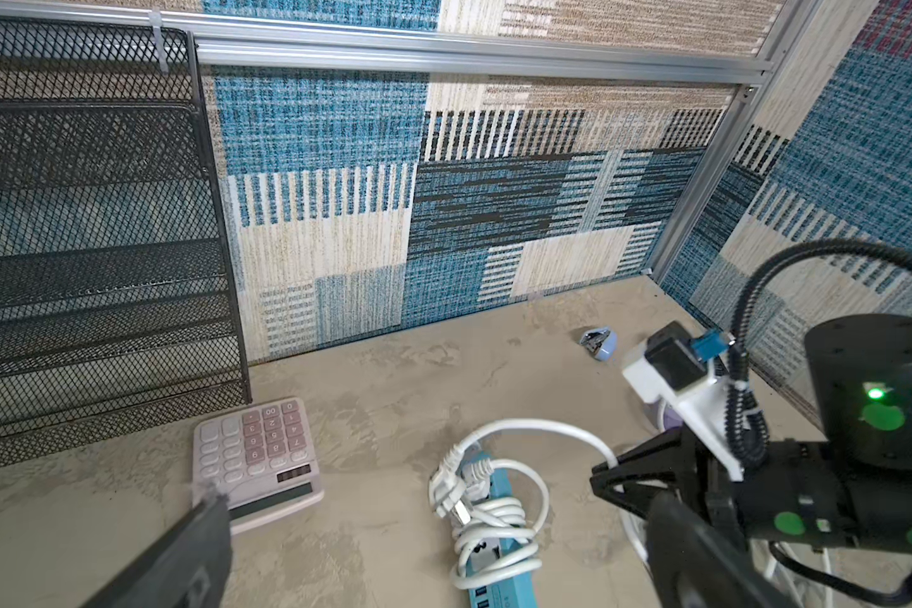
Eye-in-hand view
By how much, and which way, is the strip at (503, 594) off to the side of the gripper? My estimate is 5.3cm right.
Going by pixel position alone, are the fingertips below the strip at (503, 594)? No.
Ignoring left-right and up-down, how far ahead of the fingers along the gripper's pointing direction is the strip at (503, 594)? The strip at (503, 594) is 14.3cm ahead.
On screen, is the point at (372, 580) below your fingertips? Yes.
